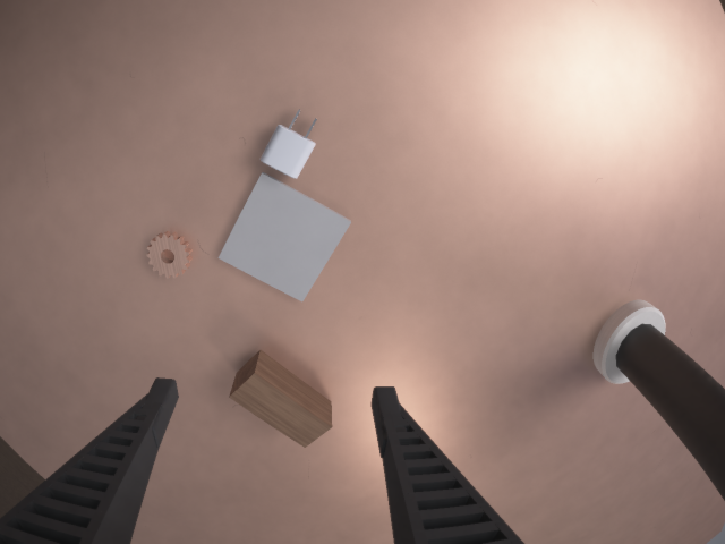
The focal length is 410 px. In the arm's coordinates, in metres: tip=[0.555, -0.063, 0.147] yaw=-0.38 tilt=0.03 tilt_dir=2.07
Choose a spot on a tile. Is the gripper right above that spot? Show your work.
Tile: at (283, 237)
Where the gripper would land: (297, 245)
Offset right in the image ≈ -0.011 m
Offset up in the image ≈ 0.005 m
Image right, in the arm's axes = (cos(yaw), sin(yaw)) = (cos(-0.38), sin(-0.38)) = (0.929, -0.371)
Image up, in the arm's axes = (-sin(yaw), cos(yaw)) = (0.371, 0.929)
Move = offset right · image right + offset up · image up = -0.011 · (0.929, -0.371) + 0.005 · (0.371, 0.929) = (-0.008, 0.009) m
Target = tip + move = (0.555, -0.063) + (-0.008, 0.009) = (0.547, -0.054) m
Length of the move = √((-0.008)² + 0.009²) = 0.012 m
Lined up (within 0.02 m)? 0.012 < 0.02, so yes
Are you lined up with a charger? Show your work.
Charger: at (288, 150)
Where the gripper would land: (297, 245)
Offset right in the image ≈ -0.008 m
Offset up in the image ≈ 0.070 m
Image right, in the arm's axes = (cos(yaw), sin(yaw)) = (cos(-0.38), sin(-0.38)) = (0.929, -0.371)
Image up, in the arm's axes = (-sin(yaw), cos(yaw)) = (0.371, 0.929)
Move = offset right · image right + offset up · image up = -0.008 · (0.929, -0.371) + 0.070 · (0.371, 0.929) = (0.019, 0.068) m
Target = tip + move = (0.555, -0.063) + (0.019, 0.068) = (0.574, 0.005) m
Length of the move = √(0.019² + 0.068²) = 0.071 m
Lined up (within 0.02 m)? 0.071 ≥ 0.02, so no
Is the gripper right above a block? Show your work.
Block: at (281, 399)
Where the gripper would land: (297, 245)
Offset right in the image ≈ -0.010 m
Offset up in the image ≈ -0.120 m
Image right, in the arm's axes = (cos(yaw), sin(yaw)) = (cos(-0.38), sin(-0.38)) = (0.929, -0.371)
Image up, in the arm's axes = (-sin(yaw), cos(yaw)) = (0.371, 0.929)
Move = offset right · image right + offset up · image up = -0.010 · (0.929, -0.371) + (-0.120) · (0.371, 0.929) = (-0.054, -0.108) m
Target = tip + move = (0.555, -0.063) + (-0.054, -0.108) = (0.501, -0.171) m
Length of the move = √((-0.054)² + (-0.108)²) = 0.121 m
Lined up (within 0.02 m)? 0.121 ≥ 0.02, so no
